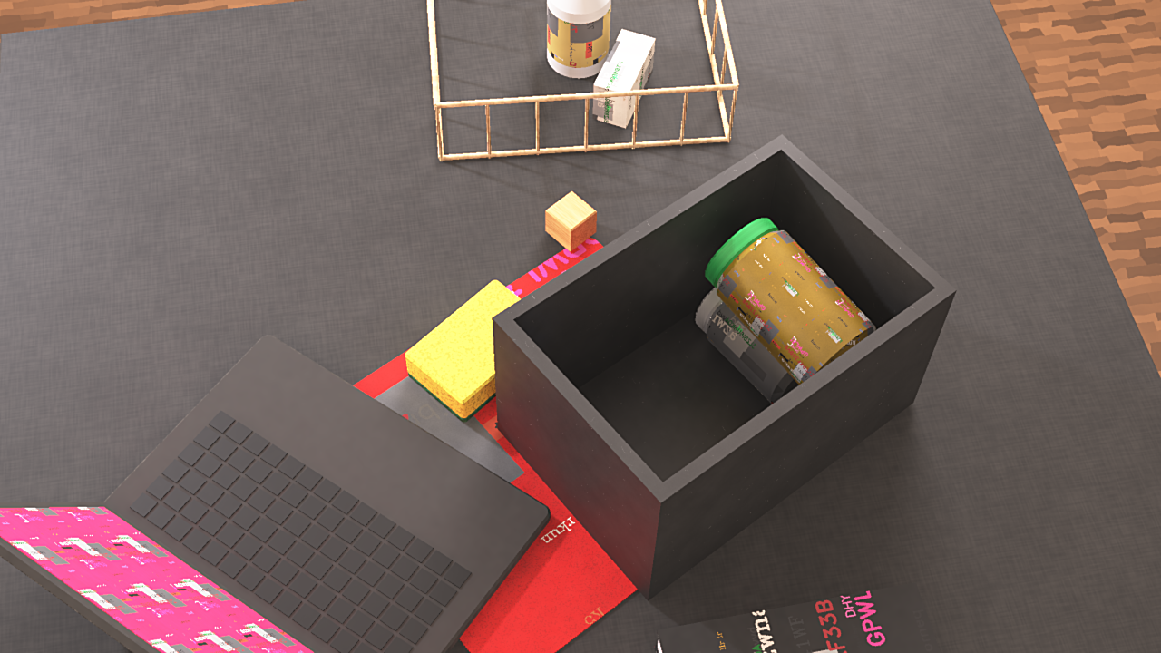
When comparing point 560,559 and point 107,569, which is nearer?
point 107,569

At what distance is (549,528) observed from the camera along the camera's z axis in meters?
1.261

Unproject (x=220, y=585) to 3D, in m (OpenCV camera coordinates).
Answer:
(-0.283, 0.204, 1.212)

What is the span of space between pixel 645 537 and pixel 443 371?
0.254 meters

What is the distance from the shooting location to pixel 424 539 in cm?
124.0

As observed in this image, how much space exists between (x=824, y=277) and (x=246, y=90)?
2.070 feet

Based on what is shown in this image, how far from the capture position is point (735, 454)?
111.9 cm

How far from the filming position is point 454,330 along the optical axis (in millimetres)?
1326

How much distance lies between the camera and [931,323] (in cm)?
120.9

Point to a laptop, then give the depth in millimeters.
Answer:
(283,527), 1244 millimeters

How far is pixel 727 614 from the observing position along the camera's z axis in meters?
1.224

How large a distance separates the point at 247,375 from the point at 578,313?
0.303 metres

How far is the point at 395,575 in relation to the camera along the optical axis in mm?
1222

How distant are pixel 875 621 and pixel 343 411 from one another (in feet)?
1.547

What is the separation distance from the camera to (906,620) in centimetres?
119.0

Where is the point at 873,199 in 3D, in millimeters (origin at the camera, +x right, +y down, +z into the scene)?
(278, -120, 1461)

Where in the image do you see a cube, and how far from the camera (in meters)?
(570, 221), 1.396 meters

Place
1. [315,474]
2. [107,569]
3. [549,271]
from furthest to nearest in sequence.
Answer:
[549,271]
[315,474]
[107,569]
